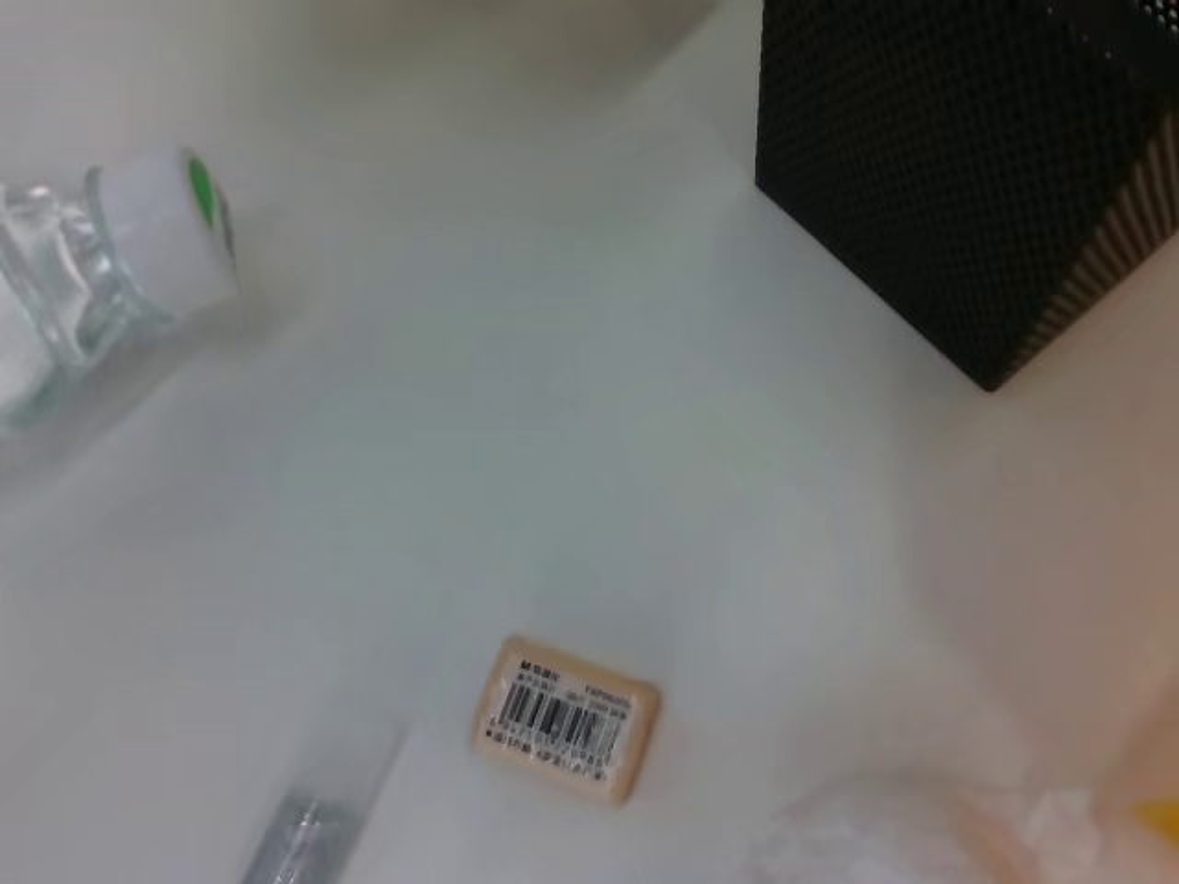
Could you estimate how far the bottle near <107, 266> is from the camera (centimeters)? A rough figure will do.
22

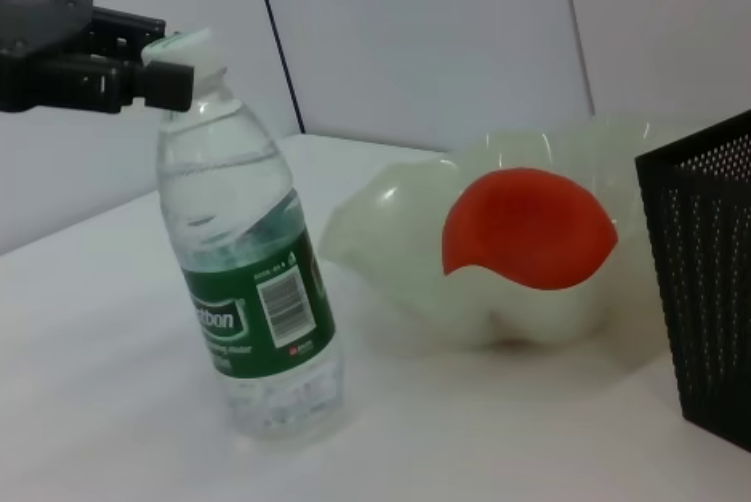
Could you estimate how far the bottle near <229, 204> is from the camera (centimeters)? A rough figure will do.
41

